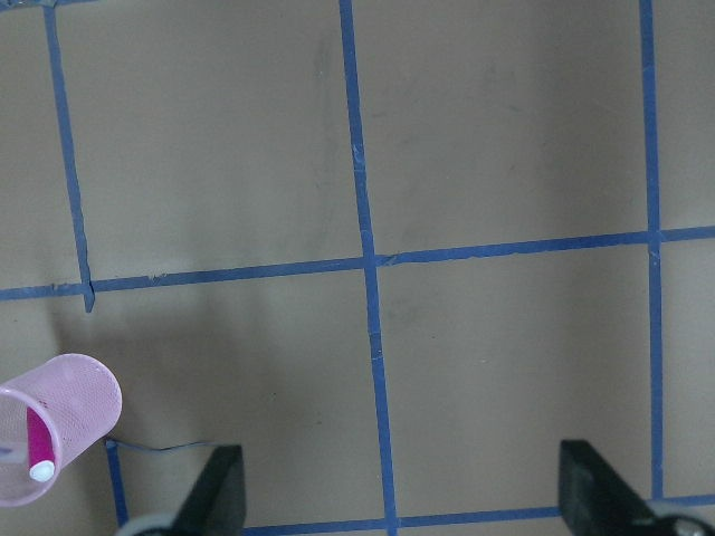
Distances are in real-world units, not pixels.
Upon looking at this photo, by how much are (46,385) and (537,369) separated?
0.394 meters

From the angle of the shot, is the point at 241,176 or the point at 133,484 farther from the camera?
the point at 133,484

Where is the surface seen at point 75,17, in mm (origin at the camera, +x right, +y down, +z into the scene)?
(-233, -206, 424)

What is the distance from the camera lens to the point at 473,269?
440 mm

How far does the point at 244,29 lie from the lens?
16.57 inches

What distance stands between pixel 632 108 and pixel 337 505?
1.387 feet

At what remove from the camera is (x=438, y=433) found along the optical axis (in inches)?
18.05

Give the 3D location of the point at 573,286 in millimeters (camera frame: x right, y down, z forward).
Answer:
(181, 15, 439)

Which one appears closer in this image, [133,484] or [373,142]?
[373,142]

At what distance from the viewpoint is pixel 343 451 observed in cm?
46.3

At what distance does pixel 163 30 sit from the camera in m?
0.423

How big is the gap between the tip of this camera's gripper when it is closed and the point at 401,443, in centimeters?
31.7

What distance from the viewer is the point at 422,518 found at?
0.469 meters

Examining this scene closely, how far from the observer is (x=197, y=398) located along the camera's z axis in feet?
1.513

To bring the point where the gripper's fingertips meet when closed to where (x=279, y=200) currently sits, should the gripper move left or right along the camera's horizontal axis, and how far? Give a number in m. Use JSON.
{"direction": "left", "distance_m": 0.079}

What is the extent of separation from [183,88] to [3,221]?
0.641ft

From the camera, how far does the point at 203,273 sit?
44.7 cm

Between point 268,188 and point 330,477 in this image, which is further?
point 330,477

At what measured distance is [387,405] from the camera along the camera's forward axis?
17.98 inches

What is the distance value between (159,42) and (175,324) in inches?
9.26

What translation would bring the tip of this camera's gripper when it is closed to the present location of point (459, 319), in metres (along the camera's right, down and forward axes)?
(0.074, -0.013, 0.285)

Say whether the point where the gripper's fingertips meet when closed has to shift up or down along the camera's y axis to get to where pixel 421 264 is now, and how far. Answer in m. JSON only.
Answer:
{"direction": "up", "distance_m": 0.061}

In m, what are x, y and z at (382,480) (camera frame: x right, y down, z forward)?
(0.020, 0.191, 0.466)

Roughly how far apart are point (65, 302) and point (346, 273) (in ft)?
0.813

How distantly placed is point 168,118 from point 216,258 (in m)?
0.122
